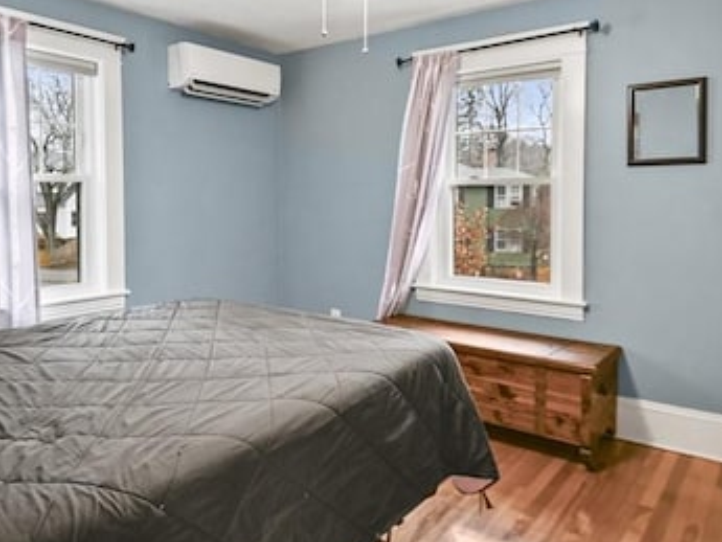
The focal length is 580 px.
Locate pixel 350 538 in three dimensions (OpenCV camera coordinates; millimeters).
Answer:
(-33, 707, 1646)

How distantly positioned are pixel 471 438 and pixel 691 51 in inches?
85.8

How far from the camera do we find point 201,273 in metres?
3.97

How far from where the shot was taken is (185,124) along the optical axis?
372 cm

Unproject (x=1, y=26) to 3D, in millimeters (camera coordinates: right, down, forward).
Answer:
(-1744, -1186, 2627)

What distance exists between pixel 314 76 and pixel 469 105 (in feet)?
4.01

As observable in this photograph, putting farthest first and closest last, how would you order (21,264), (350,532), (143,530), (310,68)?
1. (310,68)
2. (21,264)
3. (350,532)
4. (143,530)

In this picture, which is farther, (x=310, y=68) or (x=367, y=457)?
(x=310, y=68)

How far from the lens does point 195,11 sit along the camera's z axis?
3.34m

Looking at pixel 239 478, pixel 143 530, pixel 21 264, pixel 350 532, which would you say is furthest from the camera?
pixel 21 264

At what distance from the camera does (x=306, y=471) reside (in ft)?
4.92

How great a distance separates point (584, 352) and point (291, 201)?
2317mm

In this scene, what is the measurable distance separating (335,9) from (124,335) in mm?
2262

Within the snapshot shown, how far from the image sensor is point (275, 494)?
140 cm

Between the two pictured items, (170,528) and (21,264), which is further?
(21,264)

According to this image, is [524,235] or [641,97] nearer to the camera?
[641,97]

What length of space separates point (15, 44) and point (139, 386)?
207 centimetres

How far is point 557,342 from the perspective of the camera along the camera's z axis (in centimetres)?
328

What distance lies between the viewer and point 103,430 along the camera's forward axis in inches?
54.6

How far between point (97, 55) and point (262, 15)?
3.30 feet

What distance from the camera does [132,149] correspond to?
11.3 feet

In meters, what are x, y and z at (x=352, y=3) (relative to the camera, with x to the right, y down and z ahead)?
(-0.05, -1.56, 3.23)

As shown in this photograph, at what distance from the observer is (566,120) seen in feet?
10.5
